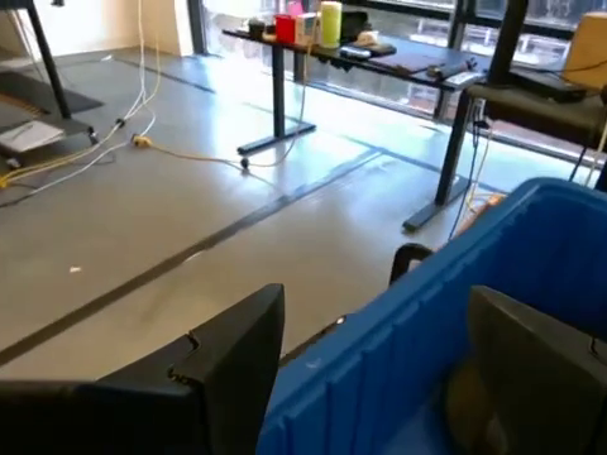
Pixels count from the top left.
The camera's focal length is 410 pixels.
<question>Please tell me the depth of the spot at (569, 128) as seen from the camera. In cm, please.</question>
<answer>Its depth is about 81.9 cm.</answer>
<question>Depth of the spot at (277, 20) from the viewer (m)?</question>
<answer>The spot at (277, 20) sits about 2.332 m away.</answer>
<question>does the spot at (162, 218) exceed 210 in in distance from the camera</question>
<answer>No</answer>
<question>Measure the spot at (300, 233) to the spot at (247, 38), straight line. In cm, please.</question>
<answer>Just about 126.2 cm.</answer>
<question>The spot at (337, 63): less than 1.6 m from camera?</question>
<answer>No</answer>
